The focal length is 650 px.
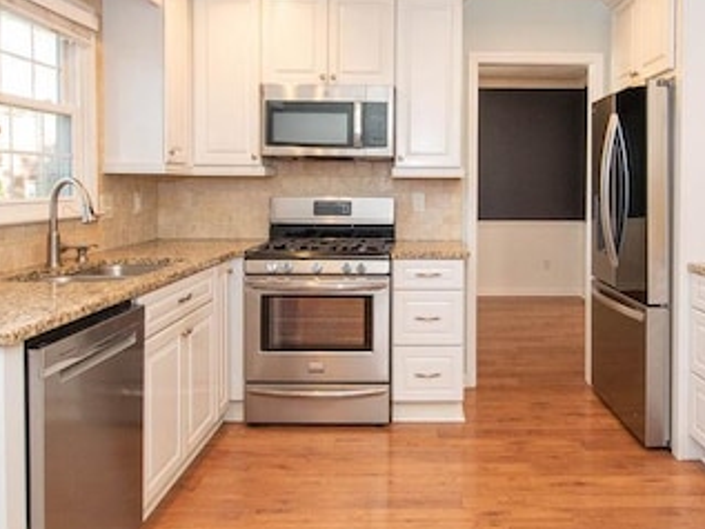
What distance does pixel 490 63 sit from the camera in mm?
3934

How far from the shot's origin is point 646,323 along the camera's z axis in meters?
3.01

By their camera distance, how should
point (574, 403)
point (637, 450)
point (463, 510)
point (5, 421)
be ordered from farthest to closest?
point (574, 403)
point (637, 450)
point (463, 510)
point (5, 421)

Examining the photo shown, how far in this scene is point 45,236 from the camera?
2963 mm

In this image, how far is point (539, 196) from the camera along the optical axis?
23.1ft

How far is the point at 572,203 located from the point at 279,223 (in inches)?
163

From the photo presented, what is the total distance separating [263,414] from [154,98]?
1.71 m

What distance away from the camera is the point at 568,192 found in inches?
275

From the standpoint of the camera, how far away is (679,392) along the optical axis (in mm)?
2985

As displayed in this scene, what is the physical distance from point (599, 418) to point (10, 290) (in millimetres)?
2828

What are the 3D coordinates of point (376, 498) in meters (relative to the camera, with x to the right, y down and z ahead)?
(0.11, 0.92, 2.75)

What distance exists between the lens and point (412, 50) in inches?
140

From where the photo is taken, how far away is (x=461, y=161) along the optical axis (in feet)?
12.1

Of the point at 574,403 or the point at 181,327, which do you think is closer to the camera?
the point at 181,327

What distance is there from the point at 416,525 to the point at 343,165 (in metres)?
2.15

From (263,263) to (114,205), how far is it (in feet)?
2.80

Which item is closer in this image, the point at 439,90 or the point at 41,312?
the point at 41,312

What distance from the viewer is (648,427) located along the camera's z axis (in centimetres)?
306

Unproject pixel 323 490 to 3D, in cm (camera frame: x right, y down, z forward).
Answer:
(-10, 91, 285)

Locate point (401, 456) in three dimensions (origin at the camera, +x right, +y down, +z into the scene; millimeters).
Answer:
(243, 872, 3139)

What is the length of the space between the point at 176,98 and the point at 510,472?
249cm

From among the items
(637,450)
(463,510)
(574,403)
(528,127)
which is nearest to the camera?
(463,510)

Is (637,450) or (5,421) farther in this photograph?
(637,450)
